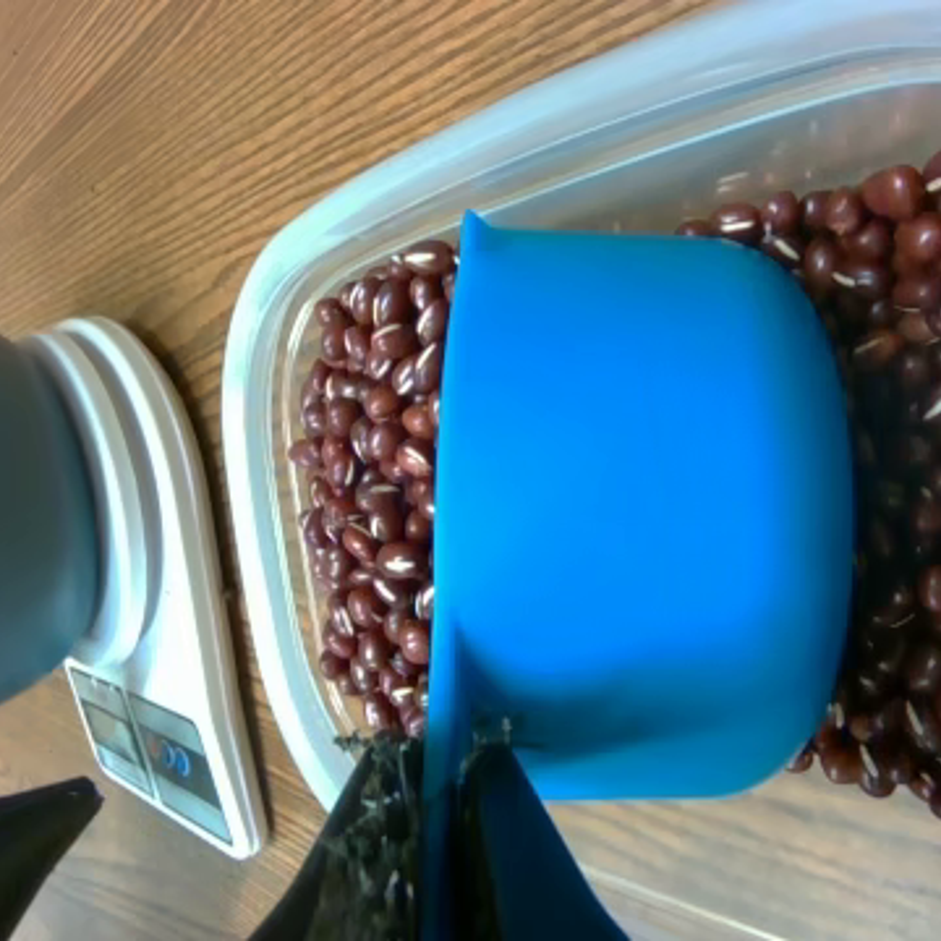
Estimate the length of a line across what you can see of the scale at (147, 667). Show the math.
Actual size ≈ 21.5 cm
Opposite edges: (92, 321), (179, 821)
Size in pixels = sqrt((179 - 92)^2 + (821 - 321)^2) = 508 px
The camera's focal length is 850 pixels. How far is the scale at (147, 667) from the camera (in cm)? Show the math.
Distance = focal length * actual size / size in pixels = 850 * 21.5 / 508 = 36.0 cm
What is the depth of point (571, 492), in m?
0.090
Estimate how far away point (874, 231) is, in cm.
10.7
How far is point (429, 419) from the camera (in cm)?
13.1
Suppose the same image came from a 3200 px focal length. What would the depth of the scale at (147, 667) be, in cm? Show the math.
Distance = focal length * actual size / size in pixels = 3200 * 21.5 / 508 = 135.4 cm
